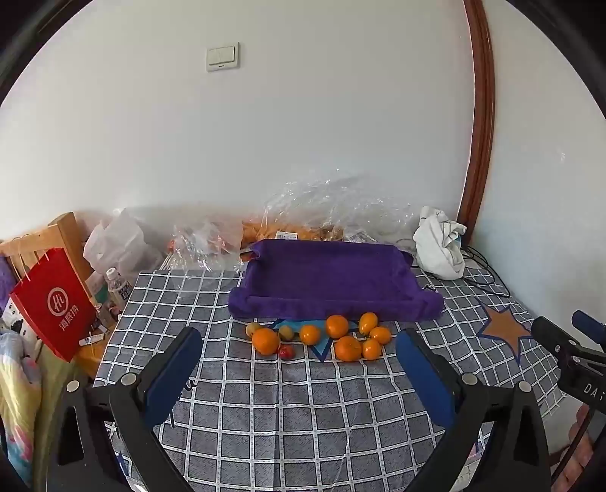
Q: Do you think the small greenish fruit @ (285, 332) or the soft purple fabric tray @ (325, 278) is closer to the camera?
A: the small greenish fruit
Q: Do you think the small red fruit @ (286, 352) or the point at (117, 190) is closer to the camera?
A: the small red fruit @ (286, 352)
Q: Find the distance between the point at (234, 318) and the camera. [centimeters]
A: 39.0 cm
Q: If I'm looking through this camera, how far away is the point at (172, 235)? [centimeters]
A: 67.1 cm
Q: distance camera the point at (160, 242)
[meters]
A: 0.677 m
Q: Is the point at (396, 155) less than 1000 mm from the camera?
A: yes
